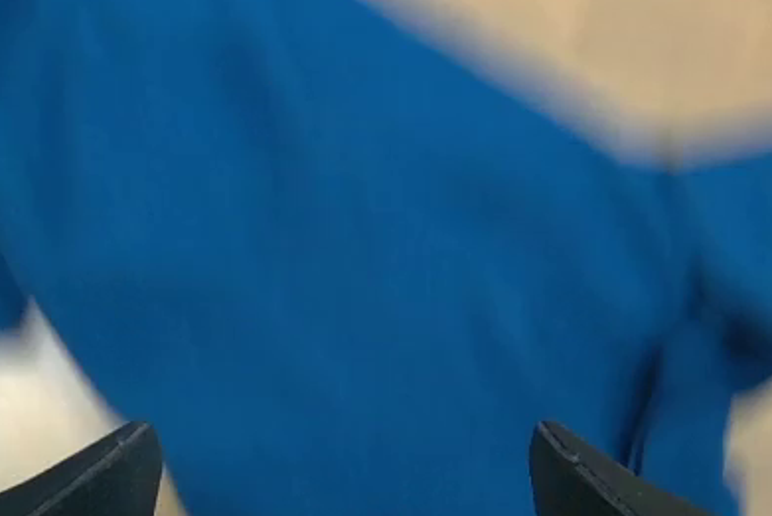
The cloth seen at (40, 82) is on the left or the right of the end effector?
left

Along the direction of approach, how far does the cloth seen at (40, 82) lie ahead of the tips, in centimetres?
16.8

